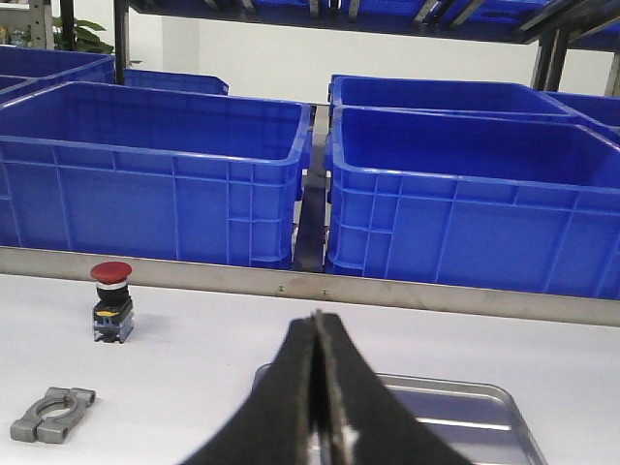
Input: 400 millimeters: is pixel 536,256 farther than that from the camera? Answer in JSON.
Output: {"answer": true}
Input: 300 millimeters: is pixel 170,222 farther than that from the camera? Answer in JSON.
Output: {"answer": true}
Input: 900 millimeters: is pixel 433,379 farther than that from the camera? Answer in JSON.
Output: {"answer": false}
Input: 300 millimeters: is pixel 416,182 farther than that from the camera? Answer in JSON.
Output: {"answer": true}
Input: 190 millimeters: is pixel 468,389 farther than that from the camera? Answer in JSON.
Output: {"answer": true}
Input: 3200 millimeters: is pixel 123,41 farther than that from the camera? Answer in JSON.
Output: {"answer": false}
